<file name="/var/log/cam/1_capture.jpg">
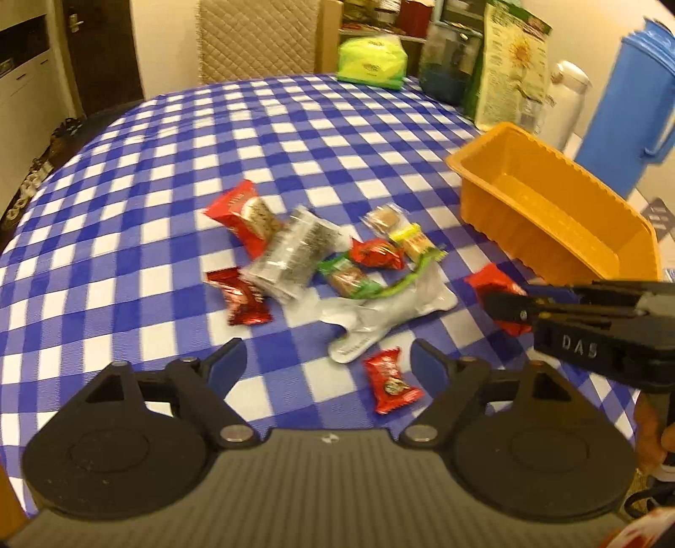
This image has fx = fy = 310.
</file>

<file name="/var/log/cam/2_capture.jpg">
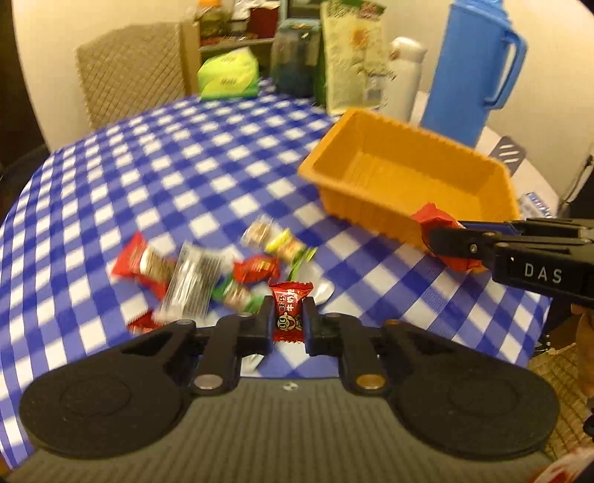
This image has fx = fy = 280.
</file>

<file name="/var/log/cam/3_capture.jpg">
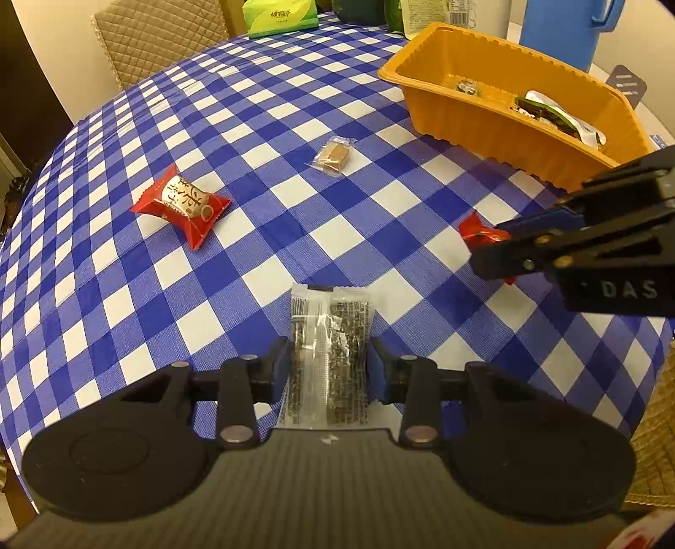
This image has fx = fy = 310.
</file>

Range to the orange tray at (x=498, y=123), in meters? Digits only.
0.200
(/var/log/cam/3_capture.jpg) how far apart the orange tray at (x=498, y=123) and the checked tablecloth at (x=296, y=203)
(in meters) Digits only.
0.172
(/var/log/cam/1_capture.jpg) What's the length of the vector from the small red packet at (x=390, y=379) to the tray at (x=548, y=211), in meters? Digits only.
0.332
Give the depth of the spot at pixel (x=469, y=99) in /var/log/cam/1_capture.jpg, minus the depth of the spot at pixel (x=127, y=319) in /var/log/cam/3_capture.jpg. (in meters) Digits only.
0.279
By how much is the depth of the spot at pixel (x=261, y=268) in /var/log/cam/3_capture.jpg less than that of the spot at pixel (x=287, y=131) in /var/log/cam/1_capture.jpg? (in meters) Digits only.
0.191
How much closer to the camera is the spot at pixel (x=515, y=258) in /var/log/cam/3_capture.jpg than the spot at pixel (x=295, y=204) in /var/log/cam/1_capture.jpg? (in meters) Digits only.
0.168
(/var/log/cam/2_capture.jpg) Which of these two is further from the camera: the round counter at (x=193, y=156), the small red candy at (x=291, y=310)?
round counter
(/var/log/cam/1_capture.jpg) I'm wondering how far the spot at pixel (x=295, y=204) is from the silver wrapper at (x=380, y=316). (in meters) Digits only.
0.146
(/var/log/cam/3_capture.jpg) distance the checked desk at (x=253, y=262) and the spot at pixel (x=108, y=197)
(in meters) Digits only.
0.208
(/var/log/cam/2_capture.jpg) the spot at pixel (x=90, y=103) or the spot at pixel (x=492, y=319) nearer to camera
spot at pixel (x=492, y=319)
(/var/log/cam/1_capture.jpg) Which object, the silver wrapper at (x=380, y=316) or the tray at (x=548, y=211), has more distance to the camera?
tray
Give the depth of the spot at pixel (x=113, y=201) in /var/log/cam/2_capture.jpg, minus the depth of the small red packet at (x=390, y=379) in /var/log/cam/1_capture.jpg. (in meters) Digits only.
0.150
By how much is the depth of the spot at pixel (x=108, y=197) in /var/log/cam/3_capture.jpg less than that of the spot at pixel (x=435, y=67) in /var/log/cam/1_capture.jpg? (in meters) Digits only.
0.231
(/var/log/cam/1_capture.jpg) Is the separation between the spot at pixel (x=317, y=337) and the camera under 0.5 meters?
Yes
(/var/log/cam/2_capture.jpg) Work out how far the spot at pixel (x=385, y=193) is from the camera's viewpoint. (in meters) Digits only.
0.367
